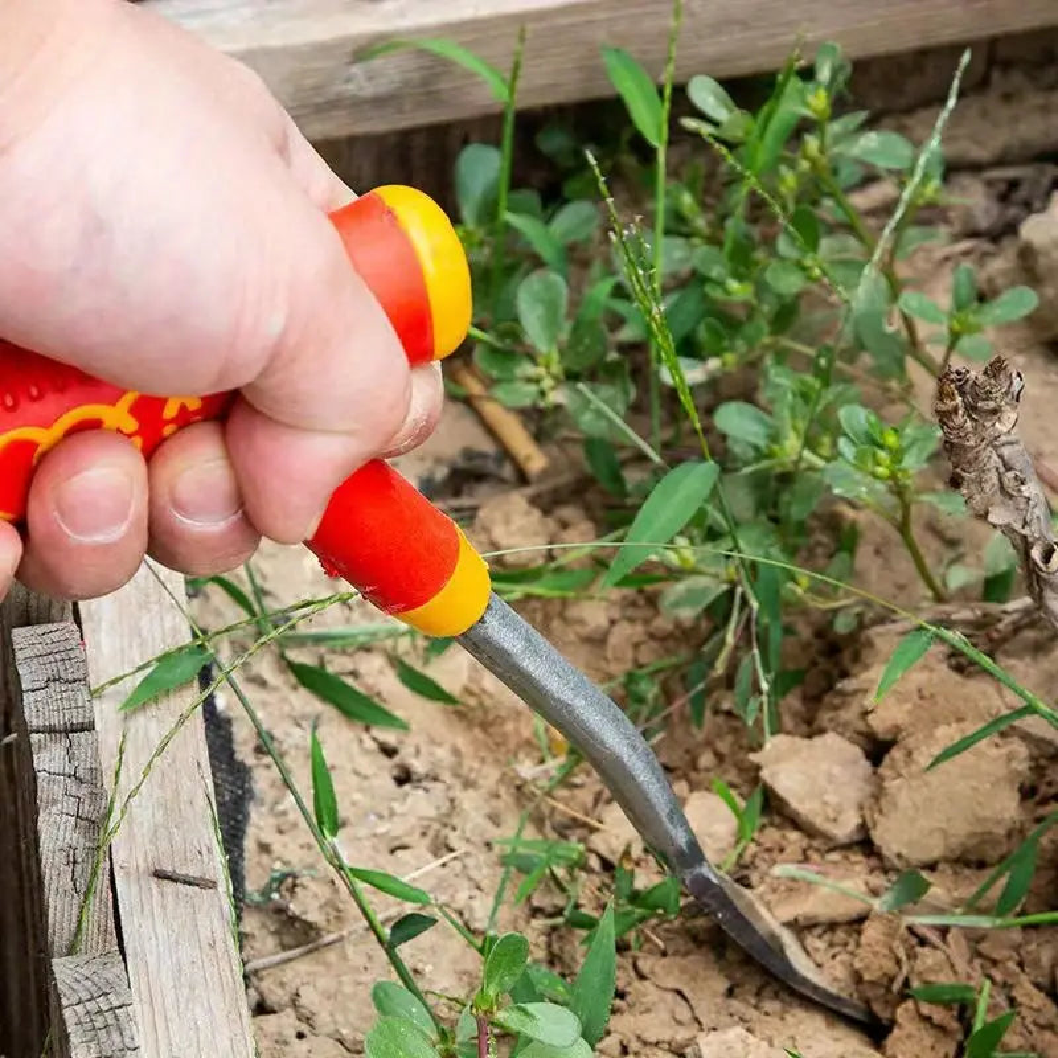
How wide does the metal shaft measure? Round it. 1 centimetre
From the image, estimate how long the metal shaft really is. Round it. 11 centimetres
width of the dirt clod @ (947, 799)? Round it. 4 centimetres
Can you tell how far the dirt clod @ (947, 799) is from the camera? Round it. 58 centimetres
